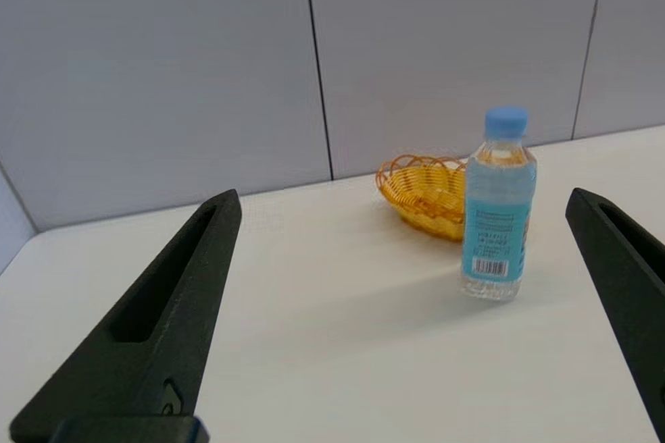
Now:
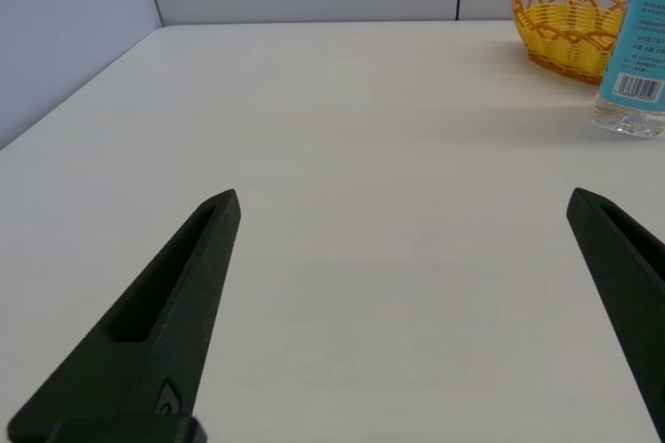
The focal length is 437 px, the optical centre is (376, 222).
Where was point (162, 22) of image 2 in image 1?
[35, 228]
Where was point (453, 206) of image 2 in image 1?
[358, 428]
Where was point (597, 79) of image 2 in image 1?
[459, 244]
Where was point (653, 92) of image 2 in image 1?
[502, 269]
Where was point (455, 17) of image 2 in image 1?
[330, 176]
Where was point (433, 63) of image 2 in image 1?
[318, 241]
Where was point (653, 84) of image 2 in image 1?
[500, 264]
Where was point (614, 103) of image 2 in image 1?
[475, 279]
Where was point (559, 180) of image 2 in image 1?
[445, 370]
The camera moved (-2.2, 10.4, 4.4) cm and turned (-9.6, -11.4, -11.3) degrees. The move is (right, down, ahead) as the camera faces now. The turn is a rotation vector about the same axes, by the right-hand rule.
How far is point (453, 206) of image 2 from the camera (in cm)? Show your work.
In image 1: (358, 428)
Lens distortion: small
With the camera's turn undone = (358, 428) rotated by (9.6, 11.4, 11.3) degrees = (413, 346)
Shift in y = 346 − 206 = 140 px
Pixels from centre = 346 − 222 = 124 px
Depth = (focal length × move down − pixels from centre × move ahead) / shift = (437 × 10.4 − 124 × 4.4) / 140 = (4544.8 − 545.6) / 140 = 3999.2 / 140 = 28.6 cm
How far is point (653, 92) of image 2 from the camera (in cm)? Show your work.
In image 1: (502, 269)
Lens distortion: small
With the camera's turn undone = (502, 269) rotated by (9.6, 11.4, 11.3) degrees = (596, 231)
Shift in y = 231 − 92 = 139 px
Pixels from centre = 231 − 222 = 9 px
Depth = (focal length × move down − pixels from centre × move ahead) / shift = (437 × 10.4 − 9 × 4.4) / 139 = (4544.8 − 39.6) / 139 = 4505.2 / 139 = 32.4 cm
